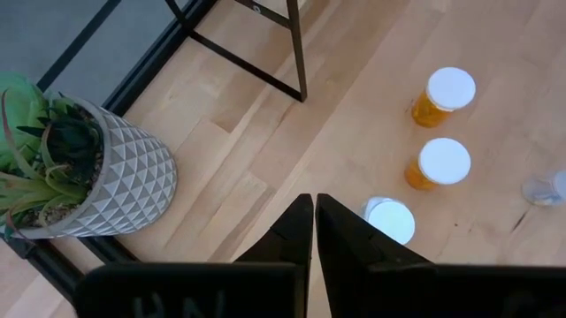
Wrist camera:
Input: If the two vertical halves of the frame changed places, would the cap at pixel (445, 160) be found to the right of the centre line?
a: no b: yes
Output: a
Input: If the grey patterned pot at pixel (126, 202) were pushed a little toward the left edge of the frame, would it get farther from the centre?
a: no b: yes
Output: b
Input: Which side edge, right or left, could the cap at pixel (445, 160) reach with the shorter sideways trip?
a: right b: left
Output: a
